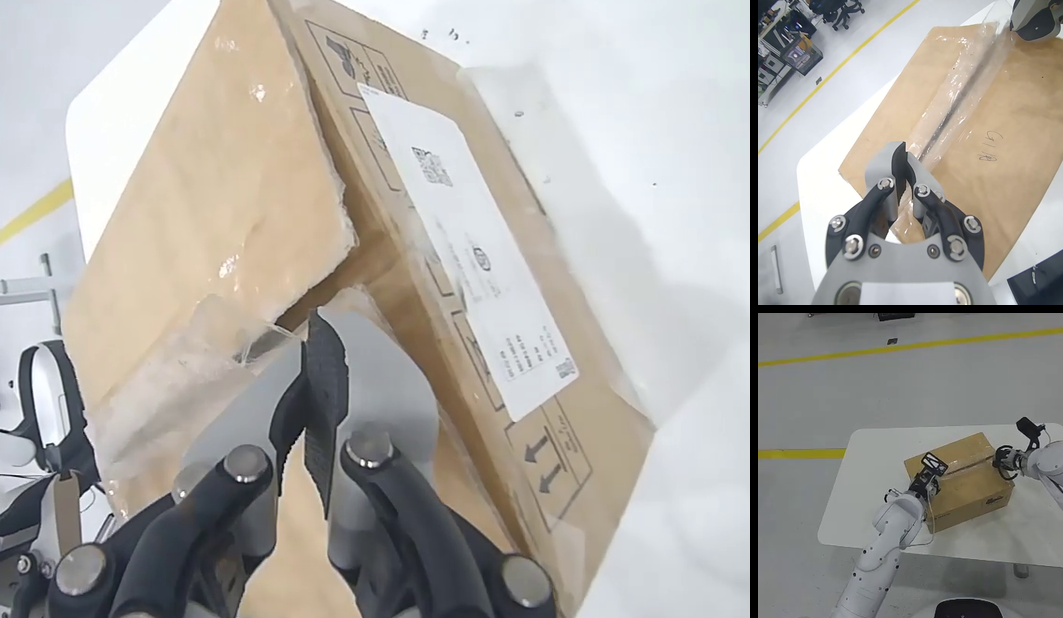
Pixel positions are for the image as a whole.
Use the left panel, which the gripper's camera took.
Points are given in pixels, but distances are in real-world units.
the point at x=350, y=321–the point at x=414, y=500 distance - 47 mm
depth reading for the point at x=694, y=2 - 213 mm
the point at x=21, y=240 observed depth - 2587 mm
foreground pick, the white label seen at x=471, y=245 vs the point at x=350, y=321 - the point at x=350, y=321
